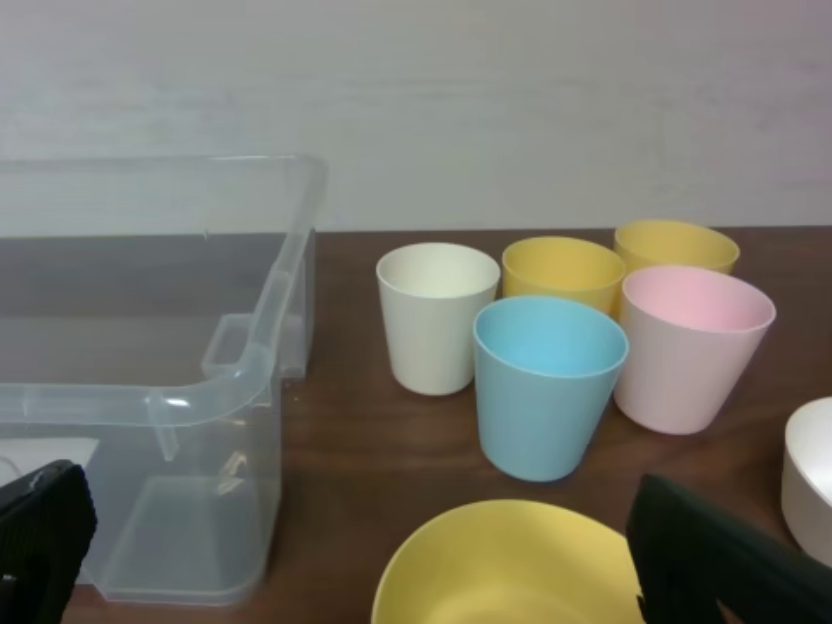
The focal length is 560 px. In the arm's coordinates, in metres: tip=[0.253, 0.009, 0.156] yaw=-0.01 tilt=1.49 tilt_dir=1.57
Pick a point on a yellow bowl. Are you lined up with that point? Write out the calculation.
Yellow bowl: pixel (508, 562)
Spot straight below the gripper: below the picture
Offset right in the picture ~ 0.057 m
Offset up in the picture ~ 0.097 m
Picture right, in the arm's axes = (cos(yaw), sin(yaw)) = (cos(-0.01), sin(-0.01)) = (1.000, -0.010)
Picture up, in the arm's axes = (-sin(yaw), cos(yaw)) = (0.010, 1.000)
Move = offset right * picture right + offset up * picture up = 0.057 * (1.000, -0.010) + 0.097 * (0.010, 1.000) = (0.058, 0.096) m
New position = tip + move = (0.253, 0.009) + (0.058, 0.096) = (0.311, 0.105) m
Distance to move = sqrt(0.058**2 + 0.096**2) = 0.112 m
Lined up (within 0.02 m)? 0.112 >= 0.02, so no
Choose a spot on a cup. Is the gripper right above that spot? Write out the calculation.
Cup: pixel (552, 344)
Spot straight below the gripper: below the picture
Offset right in the picture ~ 0.104 m
Offset up in the picture ~ 0.206 m
Picture right, in the arm's axes = (cos(yaw), sin(yaw)) = (cos(-0.01), sin(-0.01)) = (1.000, -0.010)
Picture up, in the arm's axes = (-sin(yaw), cos(yaw)) = (0.010, 1.000)
Move = offset right * picture right + offset up * picture up = 0.104 * (1.000, -0.010) + 0.206 * (0.010, 1.000) = (0.106, 0.205) m
New position = tip + move = (0.253, 0.009) + (0.106, 0.205) = (0.359, 0.214) m
Distance to move = sqrt(0.106**2 + 0.205**2) = 0.231 m
Lined up (within 0.02 m)? 0.231 >= 0.02, so no
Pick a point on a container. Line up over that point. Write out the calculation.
Container: pixel (58, 311)
Spot straight below the gripper: below the picture
Offset right in the picture ~ -0.257 m
Offset up in the picture ~ 0.334 m
Picture right, in the arm's axes = (cos(yaw), sin(yaw)) = (cos(-0.01), sin(-0.01)) = (1.000, -0.010)
Picture up, in the arm's axes = (-sin(yaw), cos(yaw)) = (0.010, 1.000)
Move = offset right * picture right + offset up * picture up = -0.257 * (1.000, -0.010) + 0.334 * (0.010, 1.000) = (-0.254, 0.337) m
New position = tip + move = (0.253, 0.009) + (-0.254, 0.337) = (-0.001, 0.346) m
Distance to move = sqrt((-0.254)**2 + 0.337**2) = 0.422 m
Lined up before moving (within 0.02 m)? 0.422 >= 0.02, so no
